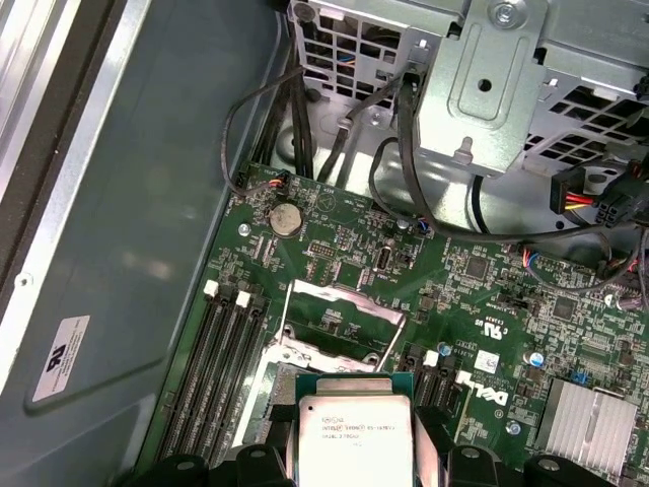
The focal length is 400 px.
Query: What's the camera depth reading for the spot at x=45, y=25 in m?
Result: 0.298
Query: Relative to the camera, is the cpu cover at pixel x=340, y=323 farther off than the metal drive cage at pixel x=507, y=82? Return a boolean.
Result: true
Query: Which of the spot at x=202, y=449 or the spot at x=93, y=232 is the shorter distance from the camera?
Result: spot at x=93, y=232
Query: Determine whether the spot at x=101, y=410 or the spot at x=389, y=236 is closer to the camera.
Result: spot at x=101, y=410
Query: I want to know how far the spot at x=296, y=105 is from the camera. Report lengths in m.
Result: 0.270
Query: the depth at the spot at x=35, y=381 in m?
Result: 0.134
